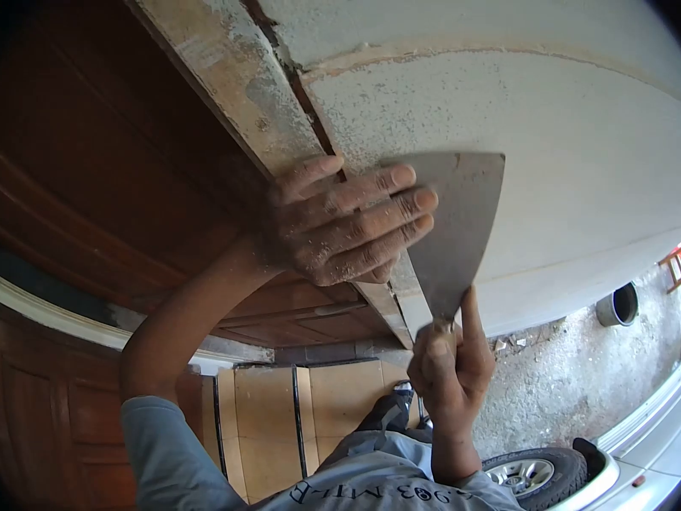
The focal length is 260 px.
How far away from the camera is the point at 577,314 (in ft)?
4.03

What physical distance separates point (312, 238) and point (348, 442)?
0.58 metres

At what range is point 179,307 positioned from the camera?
7.95 inches

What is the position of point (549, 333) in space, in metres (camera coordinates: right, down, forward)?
(1.375, 0.496, 1.252)

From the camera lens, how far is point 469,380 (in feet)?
0.57

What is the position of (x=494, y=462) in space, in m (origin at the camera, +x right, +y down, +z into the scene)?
(0.836, 1.111, 0.892)

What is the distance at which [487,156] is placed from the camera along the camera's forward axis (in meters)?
0.12

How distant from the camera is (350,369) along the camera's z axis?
1.30m

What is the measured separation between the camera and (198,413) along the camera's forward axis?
40.81 inches

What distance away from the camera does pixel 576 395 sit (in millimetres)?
984

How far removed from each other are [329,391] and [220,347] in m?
0.62

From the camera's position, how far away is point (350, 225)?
136mm

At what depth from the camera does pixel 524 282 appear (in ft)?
4.00

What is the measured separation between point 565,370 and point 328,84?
197.2 cm

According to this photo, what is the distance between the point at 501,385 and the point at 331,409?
102.2cm

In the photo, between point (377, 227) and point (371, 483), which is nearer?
point (377, 227)

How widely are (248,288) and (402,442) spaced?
0.51 m

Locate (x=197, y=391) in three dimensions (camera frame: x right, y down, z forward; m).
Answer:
(-0.740, 0.691, 1.069)

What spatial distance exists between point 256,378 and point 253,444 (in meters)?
0.39
